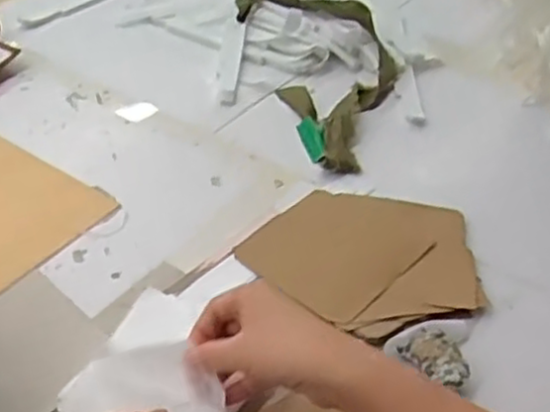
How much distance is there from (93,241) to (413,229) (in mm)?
292

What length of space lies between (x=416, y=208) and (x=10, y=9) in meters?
0.60

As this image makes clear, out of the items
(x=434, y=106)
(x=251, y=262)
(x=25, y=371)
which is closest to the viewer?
(x=25, y=371)

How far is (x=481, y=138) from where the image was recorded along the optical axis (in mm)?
806

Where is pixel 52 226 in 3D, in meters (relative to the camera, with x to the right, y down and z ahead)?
(-0.206, 0.019, 0.674)

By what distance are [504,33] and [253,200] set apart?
16.18 inches

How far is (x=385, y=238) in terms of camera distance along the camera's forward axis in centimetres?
66.1

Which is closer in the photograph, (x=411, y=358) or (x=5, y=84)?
(x=411, y=358)

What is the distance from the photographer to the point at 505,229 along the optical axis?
2.174 feet

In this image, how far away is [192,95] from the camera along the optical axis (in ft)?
2.75

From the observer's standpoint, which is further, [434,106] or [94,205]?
[434,106]

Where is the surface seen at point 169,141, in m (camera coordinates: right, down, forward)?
(-0.110, -0.068, 0.774)

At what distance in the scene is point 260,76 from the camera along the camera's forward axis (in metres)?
0.86

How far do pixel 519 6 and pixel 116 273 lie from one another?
23.72 inches

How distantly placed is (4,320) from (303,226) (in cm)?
27.2

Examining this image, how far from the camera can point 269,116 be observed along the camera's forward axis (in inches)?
31.73

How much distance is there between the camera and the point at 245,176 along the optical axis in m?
0.74

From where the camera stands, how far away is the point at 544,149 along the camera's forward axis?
2.531 ft

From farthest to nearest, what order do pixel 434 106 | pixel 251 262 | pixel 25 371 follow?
pixel 434 106
pixel 251 262
pixel 25 371

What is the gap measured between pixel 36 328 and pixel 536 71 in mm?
622

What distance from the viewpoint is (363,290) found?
614 millimetres

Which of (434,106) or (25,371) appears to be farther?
(434,106)

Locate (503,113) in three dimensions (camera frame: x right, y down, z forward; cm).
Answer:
(25.6, -10.3, 83.9)
